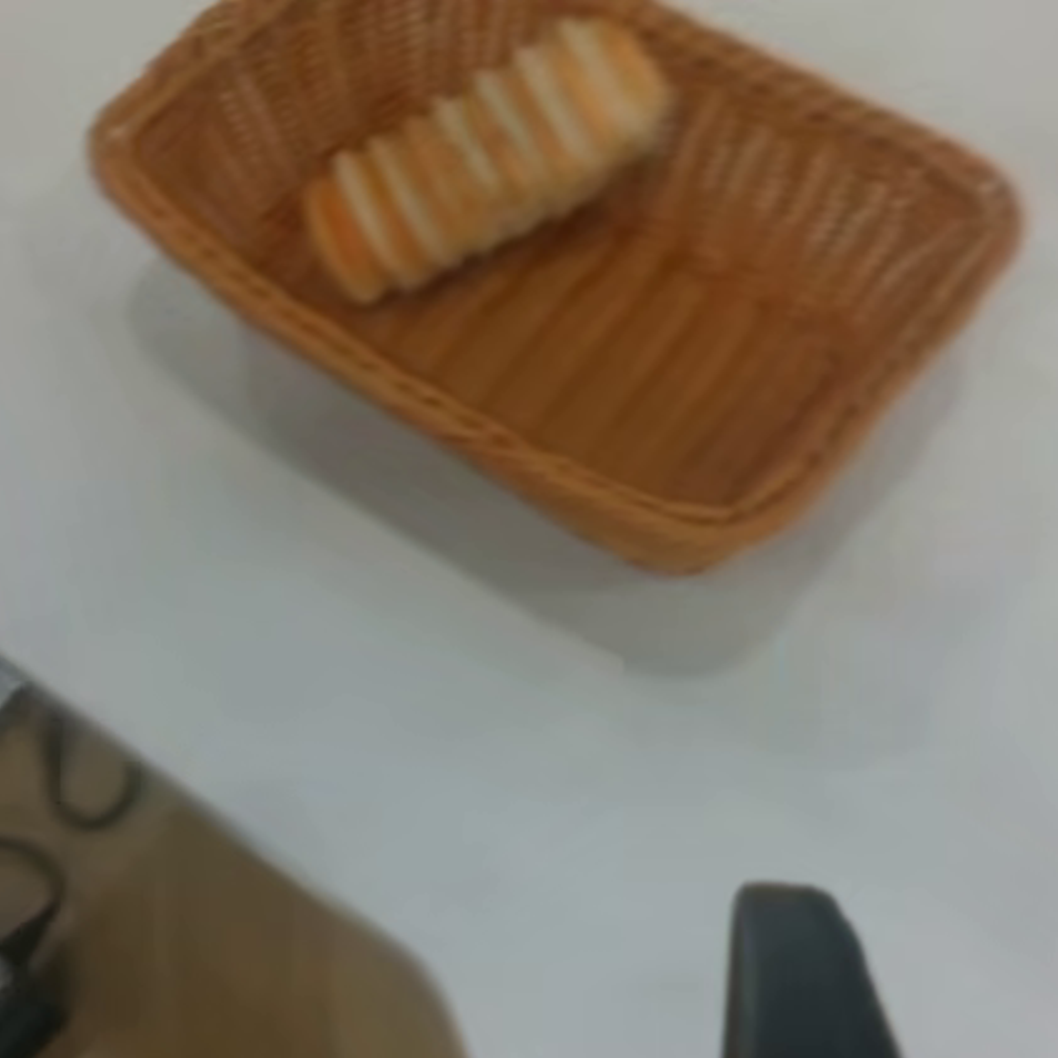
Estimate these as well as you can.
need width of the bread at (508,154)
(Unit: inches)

2.2 in

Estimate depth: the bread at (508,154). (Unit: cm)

56.9 cm

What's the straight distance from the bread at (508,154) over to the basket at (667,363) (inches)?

3.9 in

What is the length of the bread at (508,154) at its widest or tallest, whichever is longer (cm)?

14.4 cm

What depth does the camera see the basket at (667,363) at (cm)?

59.4 cm

